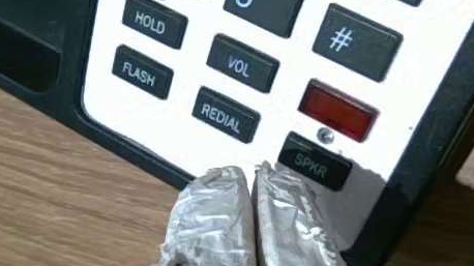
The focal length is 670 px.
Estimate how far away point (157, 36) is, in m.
0.14
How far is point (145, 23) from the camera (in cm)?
13.9
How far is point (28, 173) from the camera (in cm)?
20.9
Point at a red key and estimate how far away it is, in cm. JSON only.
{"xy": [347, 116], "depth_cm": 12.7}
